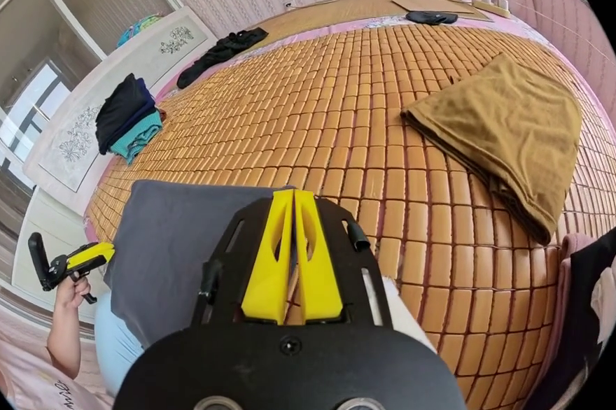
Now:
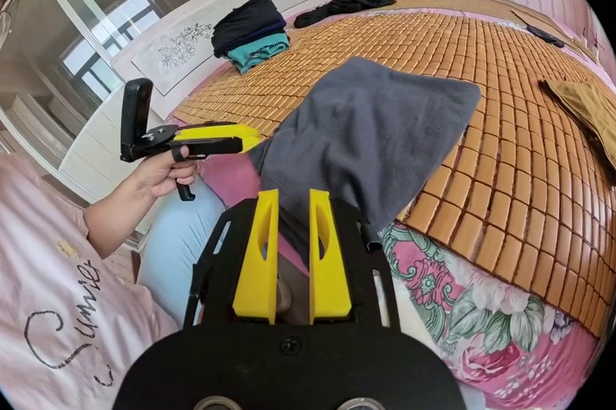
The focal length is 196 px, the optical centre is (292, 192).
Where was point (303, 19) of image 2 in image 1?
[183, 79]
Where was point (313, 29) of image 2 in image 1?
[187, 94]
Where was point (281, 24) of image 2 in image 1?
[150, 105]
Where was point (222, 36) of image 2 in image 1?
[102, 130]
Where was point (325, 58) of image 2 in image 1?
[179, 148]
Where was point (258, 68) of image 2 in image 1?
[141, 155]
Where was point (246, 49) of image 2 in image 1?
[124, 141]
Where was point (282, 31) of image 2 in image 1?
[153, 110]
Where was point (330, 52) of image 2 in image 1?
[185, 138]
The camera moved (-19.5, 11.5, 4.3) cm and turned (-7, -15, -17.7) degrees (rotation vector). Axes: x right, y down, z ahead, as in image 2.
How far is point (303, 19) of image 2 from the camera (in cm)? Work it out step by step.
Match in image 1: (183, 79)
Lens distortion: too large to triangulate
Depth ~ 83.5 cm
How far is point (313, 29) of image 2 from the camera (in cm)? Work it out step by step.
Match in image 1: (187, 94)
Lens distortion: too large to triangulate
Depth ~ 70.2 cm
